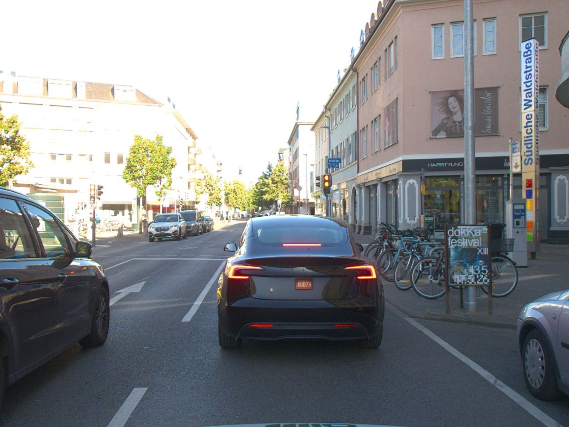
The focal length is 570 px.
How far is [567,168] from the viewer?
25190 millimetres

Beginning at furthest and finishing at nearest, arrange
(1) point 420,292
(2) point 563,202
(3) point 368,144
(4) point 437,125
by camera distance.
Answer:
1. (3) point 368,144
2. (4) point 437,125
3. (2) point 563,202
4. (1) point 420,292

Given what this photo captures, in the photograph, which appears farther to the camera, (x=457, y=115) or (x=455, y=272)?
(x=457, y=115)

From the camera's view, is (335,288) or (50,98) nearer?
(335,288)

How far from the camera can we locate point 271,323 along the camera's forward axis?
18.6ft

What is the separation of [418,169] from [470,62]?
18.9m

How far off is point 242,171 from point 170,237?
105 ft

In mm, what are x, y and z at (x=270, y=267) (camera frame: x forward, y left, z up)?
(5742, 137, -513)

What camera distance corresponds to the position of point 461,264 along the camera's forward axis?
8596 millimetres

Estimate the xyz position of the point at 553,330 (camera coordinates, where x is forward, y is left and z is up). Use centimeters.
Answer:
(461, -215, -89)

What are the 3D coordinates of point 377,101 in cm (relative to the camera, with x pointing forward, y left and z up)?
(3329, -541, 616)

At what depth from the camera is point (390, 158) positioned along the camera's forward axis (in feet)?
98.7

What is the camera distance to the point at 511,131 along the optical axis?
2597 cm

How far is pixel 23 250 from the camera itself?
471 cm

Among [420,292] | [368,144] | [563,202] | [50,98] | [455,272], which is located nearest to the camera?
[455,272]

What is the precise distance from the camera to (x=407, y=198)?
27.3 meters

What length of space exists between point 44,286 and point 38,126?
79.9 m

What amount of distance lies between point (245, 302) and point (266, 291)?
10.0 inches

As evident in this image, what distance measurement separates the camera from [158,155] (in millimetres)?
44400

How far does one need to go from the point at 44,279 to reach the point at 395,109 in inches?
1025

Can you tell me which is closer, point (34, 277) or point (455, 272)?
point (34, 277)

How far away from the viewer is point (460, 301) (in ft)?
31.3

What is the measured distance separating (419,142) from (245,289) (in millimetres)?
22854
